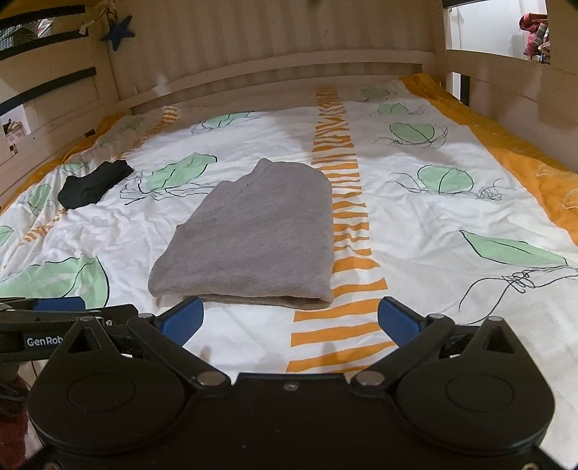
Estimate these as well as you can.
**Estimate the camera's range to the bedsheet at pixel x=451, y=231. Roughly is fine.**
approx. 0.29 meters

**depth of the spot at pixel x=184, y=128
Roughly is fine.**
approx. 1.03 meters

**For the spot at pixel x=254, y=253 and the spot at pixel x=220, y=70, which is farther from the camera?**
the spot at pixel x=220, y=70

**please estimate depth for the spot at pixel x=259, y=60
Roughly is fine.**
approx. 1.10 meters

